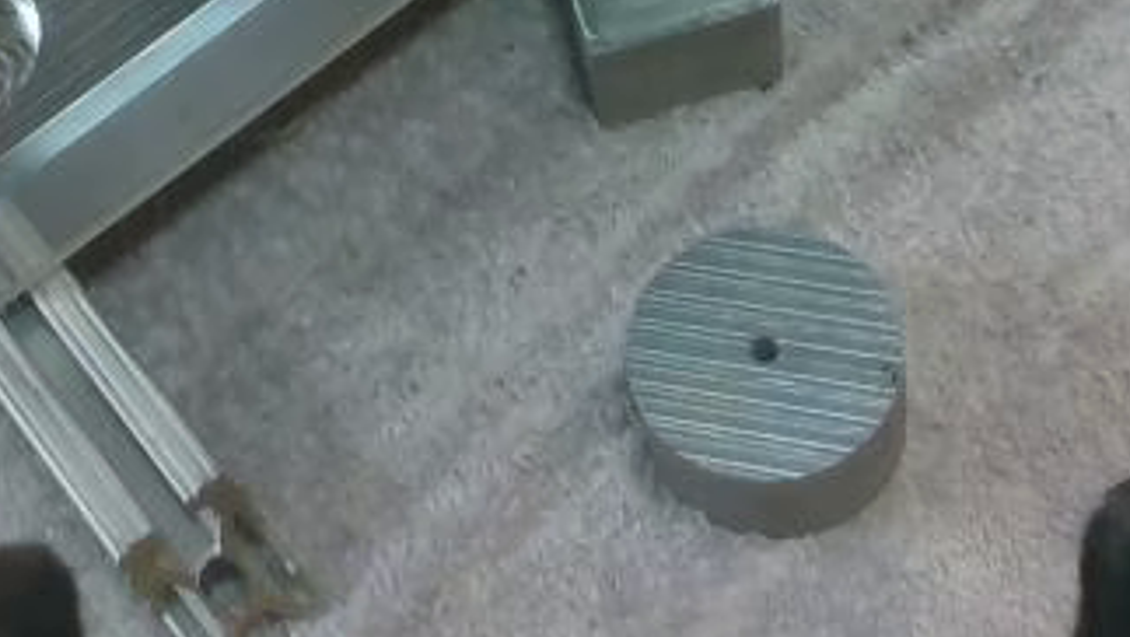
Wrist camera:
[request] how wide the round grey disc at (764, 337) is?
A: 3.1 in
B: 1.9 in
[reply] B: 1.9 in
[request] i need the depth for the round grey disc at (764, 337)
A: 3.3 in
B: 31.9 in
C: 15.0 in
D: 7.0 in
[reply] C: 15.0 in
